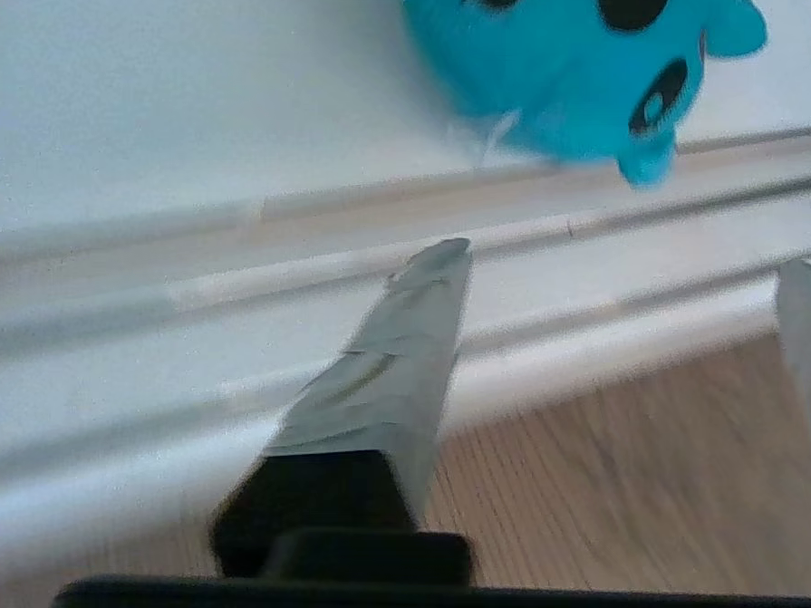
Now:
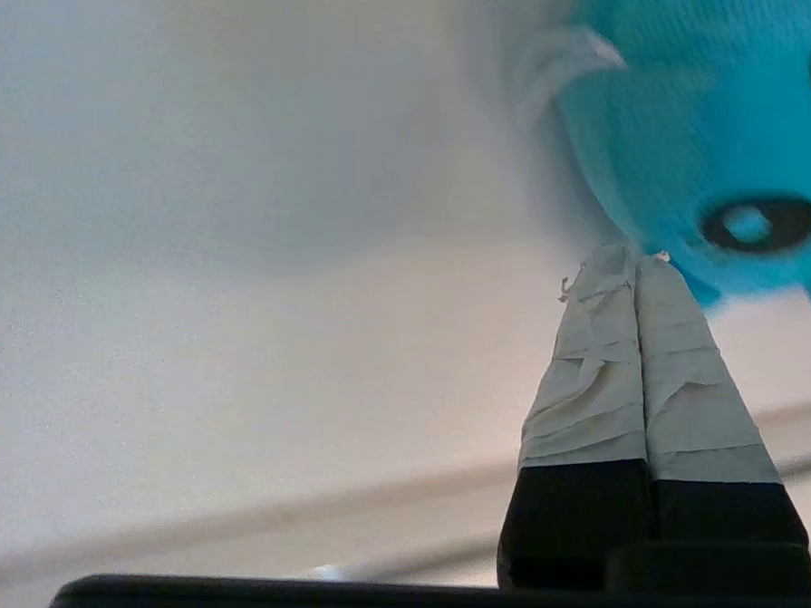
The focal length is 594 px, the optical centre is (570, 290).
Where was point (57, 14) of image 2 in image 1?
out of view
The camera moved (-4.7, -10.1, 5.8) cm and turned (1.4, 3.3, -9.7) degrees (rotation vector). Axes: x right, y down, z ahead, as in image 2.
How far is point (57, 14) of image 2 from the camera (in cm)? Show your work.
Match in image 1: out of view, so can't triangulate
Depth ~ 13.9 cm
